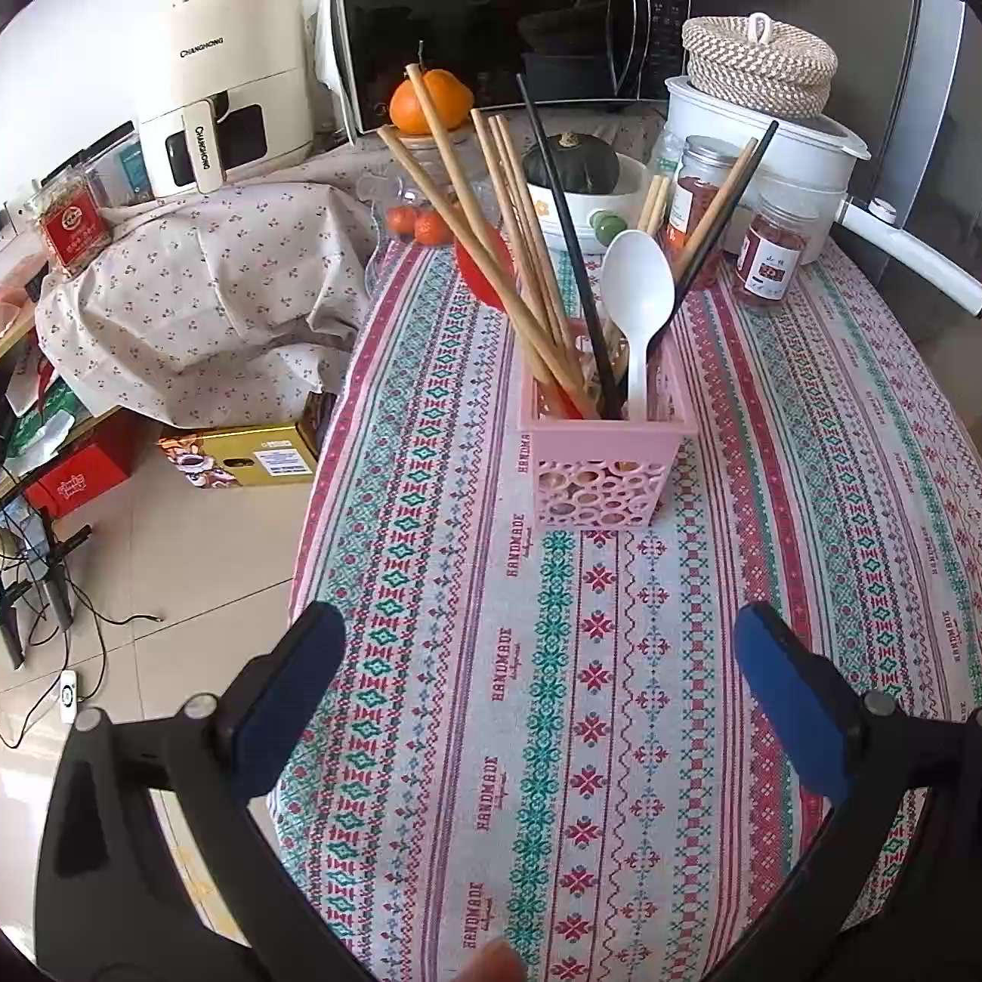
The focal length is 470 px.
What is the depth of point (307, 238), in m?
0.46
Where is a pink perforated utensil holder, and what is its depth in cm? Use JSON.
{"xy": [593, 472], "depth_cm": 22.7}
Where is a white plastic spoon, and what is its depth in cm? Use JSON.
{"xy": [634, 277], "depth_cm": 19.9}
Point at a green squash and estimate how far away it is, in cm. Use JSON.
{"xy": [588, 168], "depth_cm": 37.4}
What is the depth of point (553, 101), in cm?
45.3
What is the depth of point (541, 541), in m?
0.27
